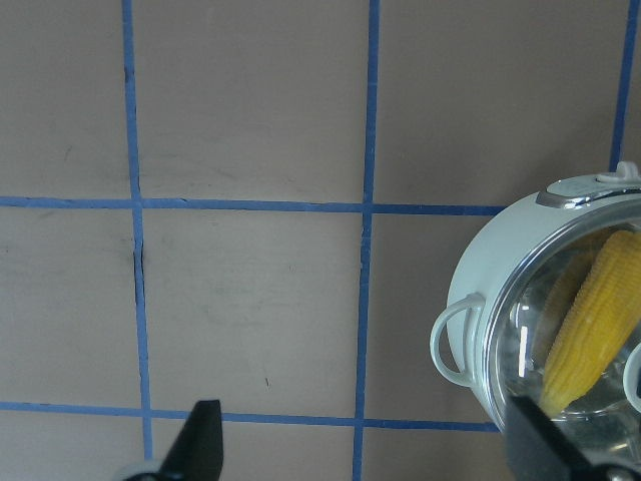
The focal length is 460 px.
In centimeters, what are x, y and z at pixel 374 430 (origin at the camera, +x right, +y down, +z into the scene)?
(5.4, 21.1, 51.1)

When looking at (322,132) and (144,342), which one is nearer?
(322,132)

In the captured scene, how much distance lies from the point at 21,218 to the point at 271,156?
0.276 metres

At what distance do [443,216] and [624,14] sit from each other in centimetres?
24.9

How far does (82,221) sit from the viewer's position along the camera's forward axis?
48.6cm

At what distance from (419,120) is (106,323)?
393mm

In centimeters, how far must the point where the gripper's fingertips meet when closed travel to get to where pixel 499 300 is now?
21.5

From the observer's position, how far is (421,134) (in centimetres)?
45.5

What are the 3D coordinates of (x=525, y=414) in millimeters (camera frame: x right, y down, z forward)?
(57, 50, 131)

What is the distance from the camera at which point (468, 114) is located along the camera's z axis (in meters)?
0.450

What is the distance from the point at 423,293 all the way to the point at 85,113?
15.34 inches

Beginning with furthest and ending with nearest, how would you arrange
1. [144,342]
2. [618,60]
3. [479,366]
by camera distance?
[144,342] → [618,60] → [479,366]

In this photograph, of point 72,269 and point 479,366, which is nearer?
point 479,366

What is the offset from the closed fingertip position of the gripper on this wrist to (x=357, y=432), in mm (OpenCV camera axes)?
(24, 155, 352)

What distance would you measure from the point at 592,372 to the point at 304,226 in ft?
0.958

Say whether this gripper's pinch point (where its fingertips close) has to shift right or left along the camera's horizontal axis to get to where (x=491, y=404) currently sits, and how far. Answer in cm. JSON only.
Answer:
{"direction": "right", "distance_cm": 11.5}

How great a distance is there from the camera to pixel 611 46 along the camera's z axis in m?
0.433

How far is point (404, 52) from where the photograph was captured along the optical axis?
1.453ft

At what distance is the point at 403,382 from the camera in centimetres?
50.0

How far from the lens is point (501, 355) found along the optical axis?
35.2cm

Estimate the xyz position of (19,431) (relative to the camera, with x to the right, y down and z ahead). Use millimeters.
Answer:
(-353, 222, 533)

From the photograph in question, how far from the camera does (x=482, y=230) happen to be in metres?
0.431

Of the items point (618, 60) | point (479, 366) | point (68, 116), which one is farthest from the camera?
point (68, 116)

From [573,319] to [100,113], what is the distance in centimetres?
48.9

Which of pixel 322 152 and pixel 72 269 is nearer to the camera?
pixel 322 152

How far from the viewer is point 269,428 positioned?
1.695 feet

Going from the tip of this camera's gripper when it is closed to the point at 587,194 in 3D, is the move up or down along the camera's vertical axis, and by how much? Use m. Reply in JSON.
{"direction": "up", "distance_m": 0.092}
